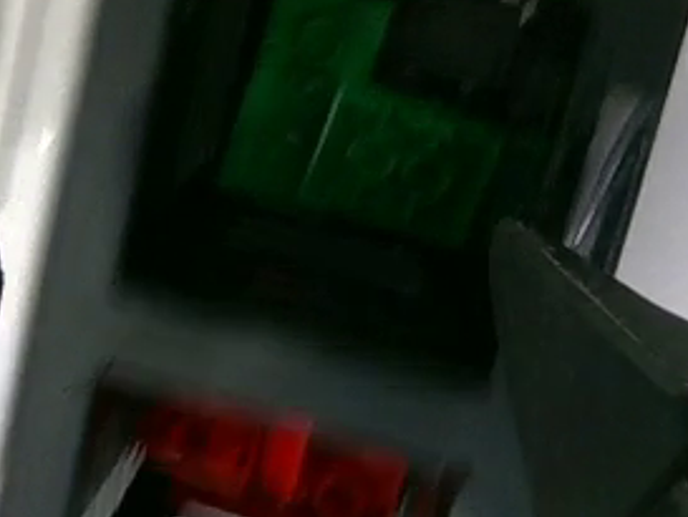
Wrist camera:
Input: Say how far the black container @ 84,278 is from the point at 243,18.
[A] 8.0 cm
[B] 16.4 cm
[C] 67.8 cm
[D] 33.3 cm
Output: A
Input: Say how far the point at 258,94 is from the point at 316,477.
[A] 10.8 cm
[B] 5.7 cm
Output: A
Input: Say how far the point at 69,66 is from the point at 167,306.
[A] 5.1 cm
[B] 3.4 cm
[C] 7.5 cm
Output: A
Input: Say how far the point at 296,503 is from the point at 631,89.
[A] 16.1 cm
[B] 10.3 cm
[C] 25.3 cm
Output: A
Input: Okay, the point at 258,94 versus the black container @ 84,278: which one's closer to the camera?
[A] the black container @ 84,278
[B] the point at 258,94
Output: A
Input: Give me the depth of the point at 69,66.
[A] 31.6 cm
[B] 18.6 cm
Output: B
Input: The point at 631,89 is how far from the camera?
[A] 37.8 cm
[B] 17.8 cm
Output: B
